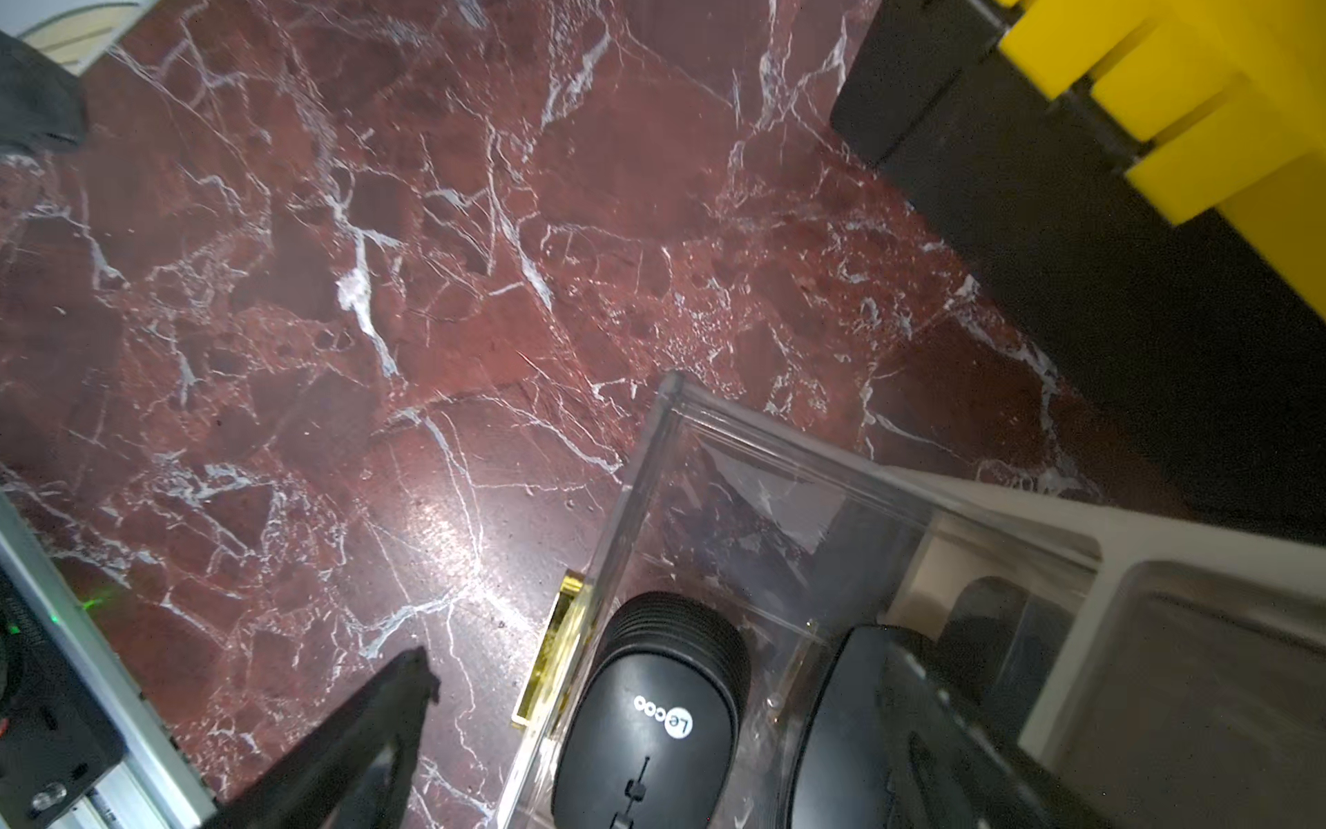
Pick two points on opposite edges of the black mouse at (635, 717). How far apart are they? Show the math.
Real size ≈ 5.9 cm
Edges: (580, 699), (735, 750)
Size in pixels = √((735 − 580)² + (750 − 699)²) = 163 px
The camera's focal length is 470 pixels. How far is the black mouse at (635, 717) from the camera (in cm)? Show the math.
Distance from the camera = focal length × real size ÷ size in pixels = 470 × 5.9 ÷ 163 = 17.0 cm
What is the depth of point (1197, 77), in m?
0.12
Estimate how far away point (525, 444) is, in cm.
28.1
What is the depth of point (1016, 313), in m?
0.26
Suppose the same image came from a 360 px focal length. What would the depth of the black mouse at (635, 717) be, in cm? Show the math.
Distance from the camera = focal length × real size ÷ size in pixels = 360 × 5.9 ÷ 163 = 13.0 cm
